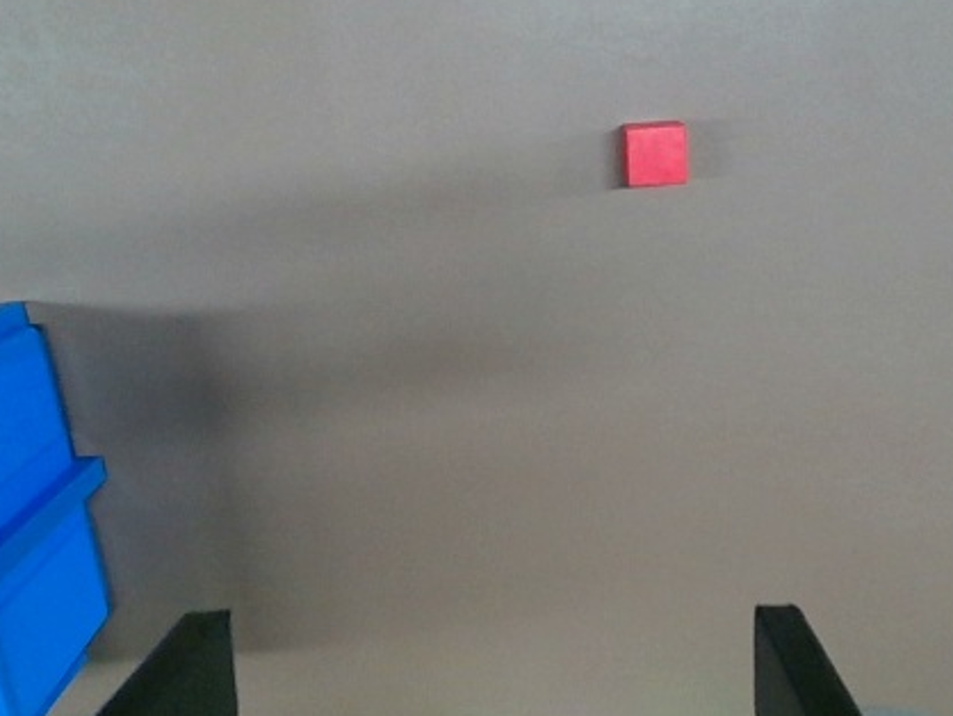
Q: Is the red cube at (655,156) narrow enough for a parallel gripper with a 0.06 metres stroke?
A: Yes
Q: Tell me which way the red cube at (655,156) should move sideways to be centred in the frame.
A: Left
